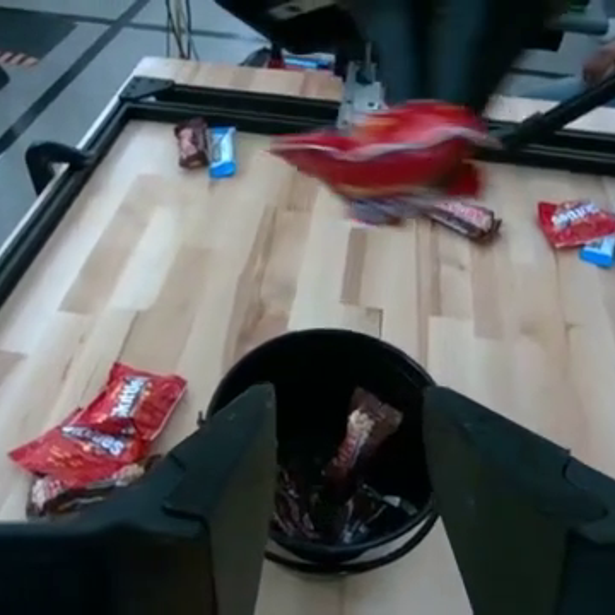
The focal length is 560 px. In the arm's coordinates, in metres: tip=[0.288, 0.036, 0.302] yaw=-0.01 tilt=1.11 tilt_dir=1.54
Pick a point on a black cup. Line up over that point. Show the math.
Black cup: pixel (339, 434)
Going straight down, the gripper lands: below the image
Offset right in the image ≈ 0.026 m
Offset up in the image ≈ 0.161 m
Image right, in the arm's axes = (cos(yaw), sin(yaw)) = (cos(-0.01), sin(-0.01)) = (1.000, -0.010)
Image up, in the arm's axes = (-sin(yaw), cos(yaw)) = (0.010, 1.000)
Move = offset right × image right + offset up × image up = 0.026 × (1.000, -0.010) + 0.161 × (0.010, 1.000) = (0.028, 0.161) m
Goal = tip + move = (0.288, 0.036) + (0.028, 0.161) = (0.316, 0.197) m
Length of the move = √(0.028² + 0.161²) = 0.163 m
Already lined up (within 0.02 m)? 0.163 ≥ 0.02, so no
